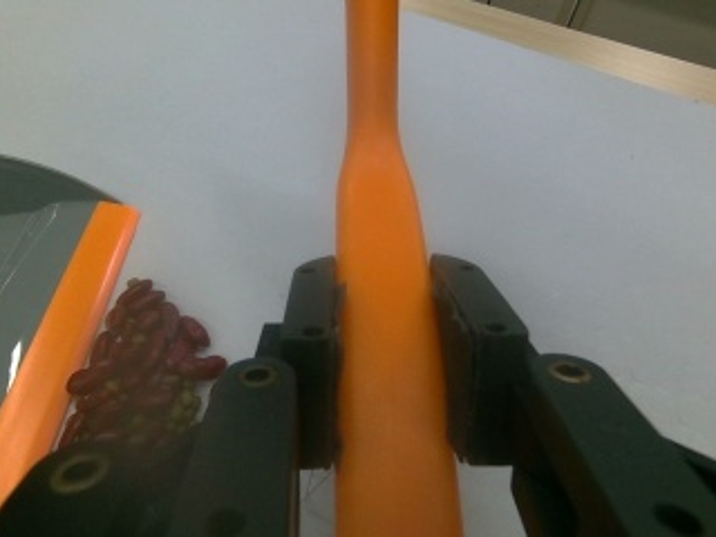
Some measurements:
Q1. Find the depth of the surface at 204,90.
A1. That's 0.269 meters.

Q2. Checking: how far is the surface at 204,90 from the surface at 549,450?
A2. Straight line: 0.264 meters.

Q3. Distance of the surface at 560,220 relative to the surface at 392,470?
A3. I'd say 0.184 meters.

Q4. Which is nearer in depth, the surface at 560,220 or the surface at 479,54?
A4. Pretty sure it's the surface at 560,220.

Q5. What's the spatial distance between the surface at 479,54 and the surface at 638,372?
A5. I'd say 0.227 meters.

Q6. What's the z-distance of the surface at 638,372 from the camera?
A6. Approximately 0.181 meters.

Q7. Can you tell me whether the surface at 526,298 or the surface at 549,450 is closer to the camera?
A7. Should be the surface at 549,450.

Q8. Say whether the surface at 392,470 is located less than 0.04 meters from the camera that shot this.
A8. no

